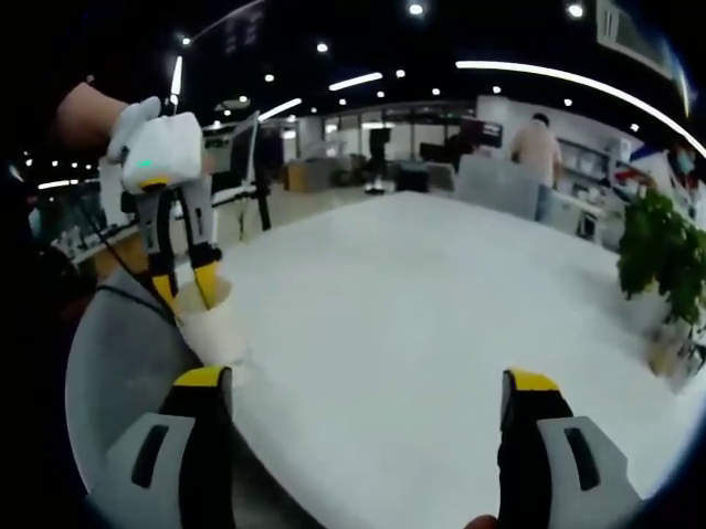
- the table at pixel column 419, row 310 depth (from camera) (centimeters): 36
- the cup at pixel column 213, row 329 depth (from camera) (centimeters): 19
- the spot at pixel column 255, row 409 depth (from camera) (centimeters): 21
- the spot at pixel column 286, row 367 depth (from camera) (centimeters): 27
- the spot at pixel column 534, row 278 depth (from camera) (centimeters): 42
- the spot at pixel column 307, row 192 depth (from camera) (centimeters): 511
